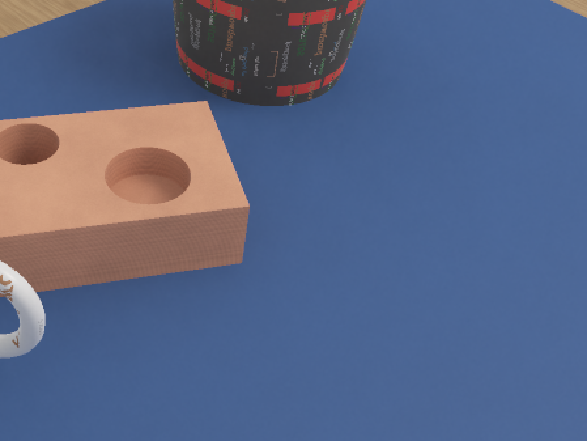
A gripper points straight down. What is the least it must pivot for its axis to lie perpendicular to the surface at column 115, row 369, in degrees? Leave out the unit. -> 0
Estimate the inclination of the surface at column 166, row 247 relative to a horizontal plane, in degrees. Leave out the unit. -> 90
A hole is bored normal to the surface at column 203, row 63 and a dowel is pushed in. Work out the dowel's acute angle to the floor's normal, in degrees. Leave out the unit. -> 83
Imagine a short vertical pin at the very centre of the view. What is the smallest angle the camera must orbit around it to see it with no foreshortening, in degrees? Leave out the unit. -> 43
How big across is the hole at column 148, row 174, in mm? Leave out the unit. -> 42
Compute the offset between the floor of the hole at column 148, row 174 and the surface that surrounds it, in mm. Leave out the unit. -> 18
